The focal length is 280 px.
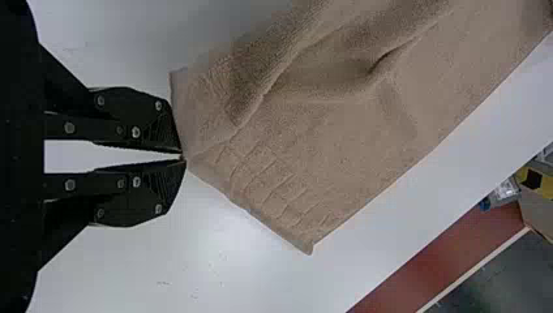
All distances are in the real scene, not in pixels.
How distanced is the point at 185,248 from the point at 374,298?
7.211 feet

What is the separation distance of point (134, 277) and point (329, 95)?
29.3cm

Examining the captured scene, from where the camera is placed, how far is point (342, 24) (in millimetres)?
262

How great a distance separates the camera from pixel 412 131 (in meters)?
0.345

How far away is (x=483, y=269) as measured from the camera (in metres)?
2.490

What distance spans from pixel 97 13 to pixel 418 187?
16.16 inches

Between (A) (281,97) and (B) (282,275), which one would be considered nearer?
(A) (281,97)

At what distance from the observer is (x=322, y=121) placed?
303 millimetres

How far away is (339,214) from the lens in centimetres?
36.8

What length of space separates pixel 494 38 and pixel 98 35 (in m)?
0.398

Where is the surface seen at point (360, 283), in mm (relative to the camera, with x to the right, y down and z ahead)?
(133, 214, 470)

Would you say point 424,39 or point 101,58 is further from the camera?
point 424,39

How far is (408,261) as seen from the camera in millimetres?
2040

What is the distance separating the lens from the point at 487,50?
12.77 inches

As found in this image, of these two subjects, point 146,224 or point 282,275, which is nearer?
point 146,224

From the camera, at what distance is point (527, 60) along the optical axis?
0.354m

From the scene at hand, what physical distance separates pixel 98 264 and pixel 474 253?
2.773 m

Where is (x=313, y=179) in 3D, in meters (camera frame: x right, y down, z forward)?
(0.038, 0.028, 0.330)

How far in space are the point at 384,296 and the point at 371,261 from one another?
204.0 centimetres

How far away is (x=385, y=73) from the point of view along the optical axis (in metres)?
0.281

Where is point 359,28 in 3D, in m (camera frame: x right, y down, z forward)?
(0.075, -0.121, 0.268)

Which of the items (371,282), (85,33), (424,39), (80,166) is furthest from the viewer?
(371,282)

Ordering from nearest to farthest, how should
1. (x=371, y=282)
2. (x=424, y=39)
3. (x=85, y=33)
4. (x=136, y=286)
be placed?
(x=85, y=33) < (x=424, y=39) < (x=136, y=286) < (x=371, y=282)
